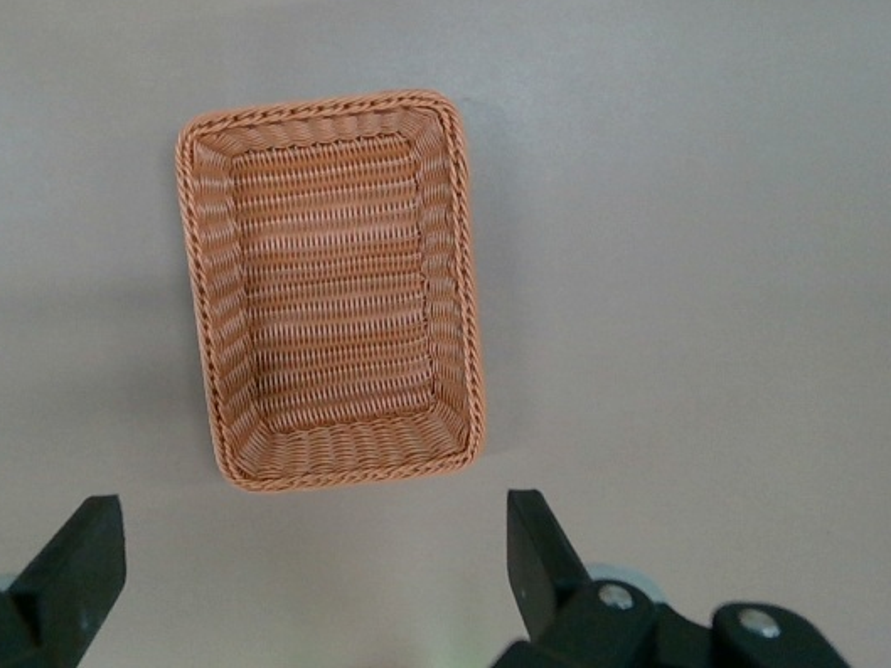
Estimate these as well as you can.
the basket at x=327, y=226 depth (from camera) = 61.4 centimetres
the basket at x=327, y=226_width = 24.2 centimetres
